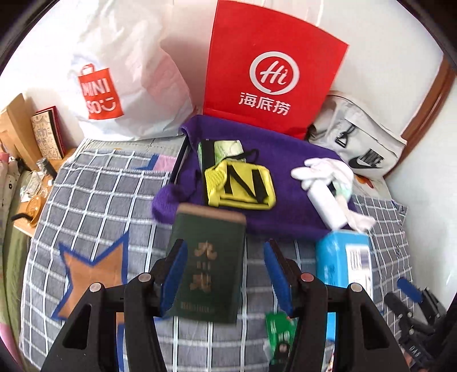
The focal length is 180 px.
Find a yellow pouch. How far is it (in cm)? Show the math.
Position in the image: (235, 184)
Edges: (205, 181), (273, 186)
Size in pixels = √((273 − 205)² + (186 − 181)²) = 68 px
Physical size ≈ 10.0 cm
Distance from the camera = focal length × physical size ÷ size in pixels = 180 × 10.0 ÷ 68 = 26.5 cm
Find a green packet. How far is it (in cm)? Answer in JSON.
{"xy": [281, 328], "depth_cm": 17.4}
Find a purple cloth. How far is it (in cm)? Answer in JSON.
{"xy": [294, 217], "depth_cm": 27.4}
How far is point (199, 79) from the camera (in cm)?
31.6
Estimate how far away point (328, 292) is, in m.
0.06
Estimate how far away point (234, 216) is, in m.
0.19
